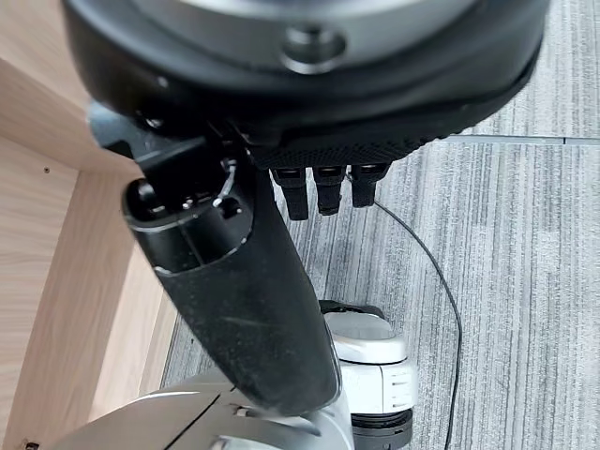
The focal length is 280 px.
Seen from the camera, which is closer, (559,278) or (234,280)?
(234,280)

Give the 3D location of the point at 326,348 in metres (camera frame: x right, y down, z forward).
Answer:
(0.012, 0.045, 0.112)

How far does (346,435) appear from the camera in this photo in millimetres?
144

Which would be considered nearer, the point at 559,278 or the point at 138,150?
the point at 138,150

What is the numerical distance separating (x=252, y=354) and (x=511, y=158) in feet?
2.228

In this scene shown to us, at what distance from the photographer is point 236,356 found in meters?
0.087

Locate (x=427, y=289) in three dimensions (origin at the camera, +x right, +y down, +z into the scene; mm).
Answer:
(262, 110, 564)

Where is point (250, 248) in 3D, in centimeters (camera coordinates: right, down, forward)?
(-1.3, 0.4, 7.7)

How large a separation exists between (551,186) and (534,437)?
458 mm

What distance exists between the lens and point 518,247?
53.7 cm

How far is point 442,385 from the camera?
530 millimetres

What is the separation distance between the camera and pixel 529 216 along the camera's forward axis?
1.773ft

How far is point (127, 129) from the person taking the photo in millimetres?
62

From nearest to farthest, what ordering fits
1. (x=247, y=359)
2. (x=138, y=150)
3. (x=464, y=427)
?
(x=138, y=150), (x=247, y=359), (x=464, y=427)

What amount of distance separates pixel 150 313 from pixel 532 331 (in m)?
0.761

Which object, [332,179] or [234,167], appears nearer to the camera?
[234,167]

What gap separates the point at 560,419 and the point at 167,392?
65.9 cm

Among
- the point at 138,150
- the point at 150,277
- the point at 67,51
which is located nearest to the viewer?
the point at 138,150

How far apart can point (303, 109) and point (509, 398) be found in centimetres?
66.7

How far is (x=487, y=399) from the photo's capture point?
0.508 meters

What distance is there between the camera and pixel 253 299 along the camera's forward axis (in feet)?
0.269

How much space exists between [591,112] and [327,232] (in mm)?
568

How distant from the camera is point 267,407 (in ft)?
0.337
